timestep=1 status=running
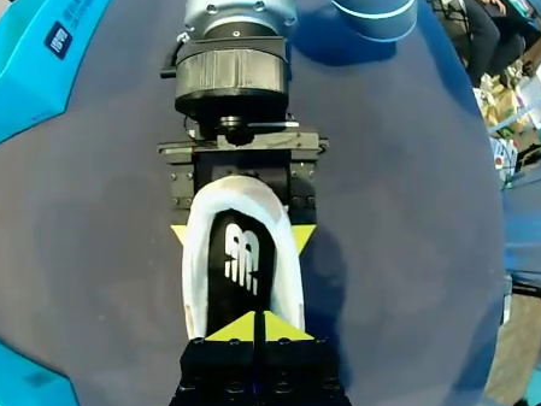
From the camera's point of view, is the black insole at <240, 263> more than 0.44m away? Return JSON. {"answer": false}
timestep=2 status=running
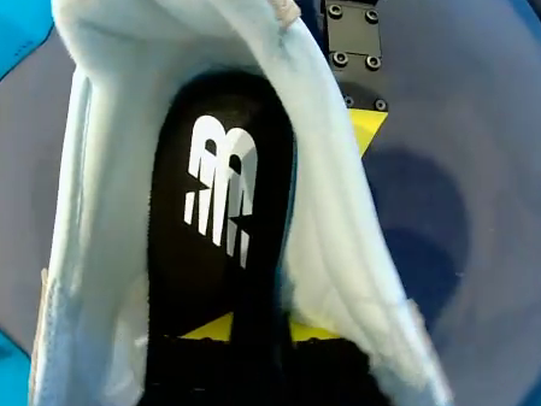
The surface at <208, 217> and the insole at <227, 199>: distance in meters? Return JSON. {"answer_m": 0.011}
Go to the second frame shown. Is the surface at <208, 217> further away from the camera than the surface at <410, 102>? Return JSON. {"answer": false}
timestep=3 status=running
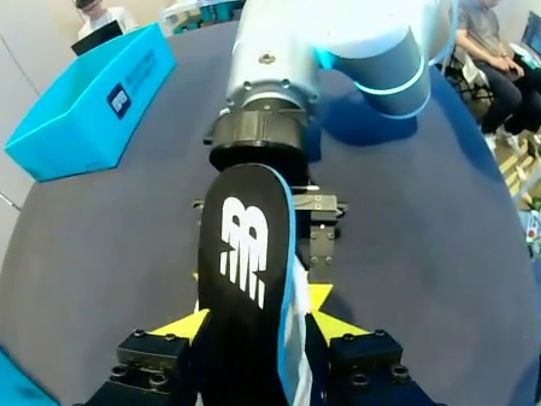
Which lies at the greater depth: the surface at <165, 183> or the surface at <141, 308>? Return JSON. {"answer": "surface at <165, 183>"}
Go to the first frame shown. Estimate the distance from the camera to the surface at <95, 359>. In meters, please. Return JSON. {"answer_m": 0.226}
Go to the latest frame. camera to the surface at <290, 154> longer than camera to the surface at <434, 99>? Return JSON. {"answer": false}
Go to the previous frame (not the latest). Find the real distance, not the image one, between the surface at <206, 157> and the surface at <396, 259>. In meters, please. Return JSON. {"answer_m": 0.109}
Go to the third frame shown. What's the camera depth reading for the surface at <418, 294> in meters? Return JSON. {"answer_m": 0.220}
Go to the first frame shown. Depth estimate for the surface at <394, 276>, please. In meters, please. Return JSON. {"answer_m": 0.244}
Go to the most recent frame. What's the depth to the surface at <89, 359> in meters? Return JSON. {"answer_m": 0.217}
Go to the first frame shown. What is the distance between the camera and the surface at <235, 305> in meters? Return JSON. {"answer_m": 0.204}
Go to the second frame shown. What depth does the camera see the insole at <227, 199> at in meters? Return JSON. {"answer_m": 0.105}
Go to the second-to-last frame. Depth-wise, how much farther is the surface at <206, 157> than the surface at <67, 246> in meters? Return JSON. {"answer_m": 0.045}
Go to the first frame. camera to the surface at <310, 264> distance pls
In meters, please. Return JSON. {"answer_m": 0.247}
